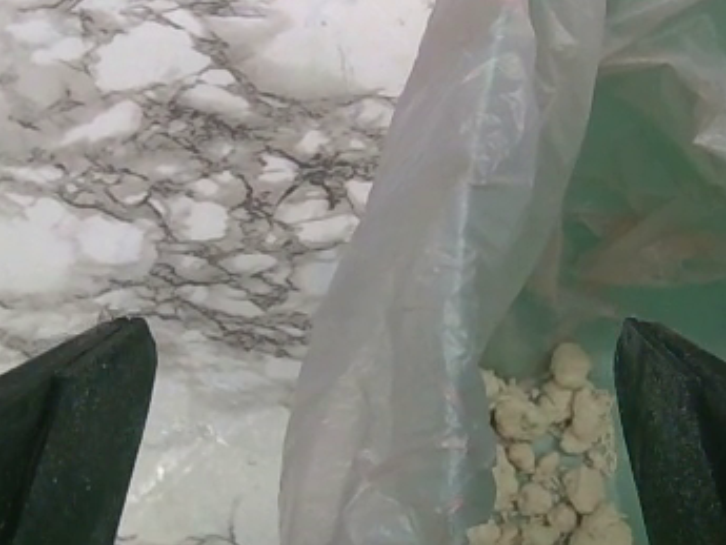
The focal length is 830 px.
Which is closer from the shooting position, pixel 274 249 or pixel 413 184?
pixel 413 184

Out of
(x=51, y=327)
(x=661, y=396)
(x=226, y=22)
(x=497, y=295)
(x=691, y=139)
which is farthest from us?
(x=226, y=22)

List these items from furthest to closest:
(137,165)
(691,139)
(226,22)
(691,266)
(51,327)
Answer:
(226,22), (137,165), (51,327), (691,266), (691,139)

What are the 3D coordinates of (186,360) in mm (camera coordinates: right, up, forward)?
(-80, -40, 387)

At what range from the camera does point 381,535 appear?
129mm

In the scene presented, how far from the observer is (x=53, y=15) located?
0.438 m

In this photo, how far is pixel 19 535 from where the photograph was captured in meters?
0.103

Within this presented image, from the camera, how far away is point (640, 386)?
13.1cm

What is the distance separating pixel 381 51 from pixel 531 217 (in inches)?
12.36

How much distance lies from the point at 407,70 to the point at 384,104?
2.5 centimetres

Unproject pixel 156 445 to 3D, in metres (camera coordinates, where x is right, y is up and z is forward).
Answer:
(-0.090, -0.076, 0.374)

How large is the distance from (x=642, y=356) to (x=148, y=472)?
0.938 ft

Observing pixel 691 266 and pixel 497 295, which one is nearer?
pixel 497 295

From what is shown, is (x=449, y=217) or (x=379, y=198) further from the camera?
(x=379, y=198)

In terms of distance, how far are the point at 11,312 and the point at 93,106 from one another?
11.1cm

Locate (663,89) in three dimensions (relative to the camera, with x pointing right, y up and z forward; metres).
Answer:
(0.082, 0.050, 0.216)

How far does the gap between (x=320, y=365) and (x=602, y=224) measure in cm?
18.8

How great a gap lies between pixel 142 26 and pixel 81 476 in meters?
0.366

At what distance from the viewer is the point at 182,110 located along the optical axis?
0.427 m

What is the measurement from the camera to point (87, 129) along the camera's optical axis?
1.377 ft

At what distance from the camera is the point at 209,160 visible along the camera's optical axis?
1.376 feet

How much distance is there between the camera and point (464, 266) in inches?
5.35

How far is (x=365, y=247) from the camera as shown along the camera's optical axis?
6.29 inches
